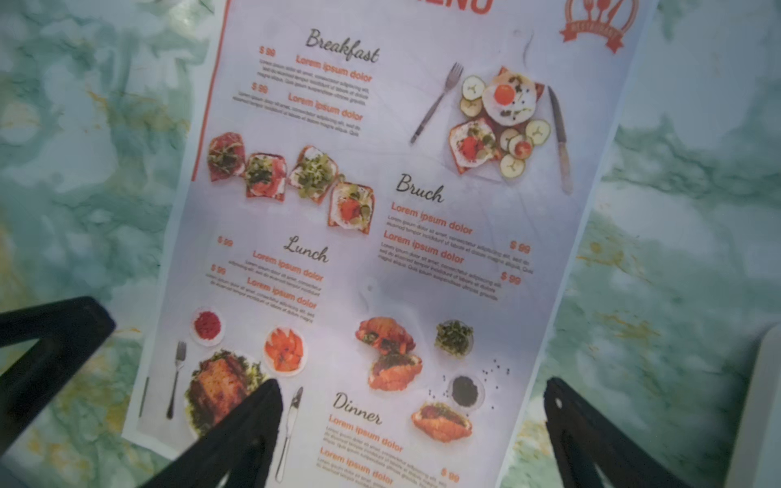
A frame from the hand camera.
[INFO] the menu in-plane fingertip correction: Left: 1.5 cm, then up: 2.9 cm.
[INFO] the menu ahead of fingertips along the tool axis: 6.5 cm.
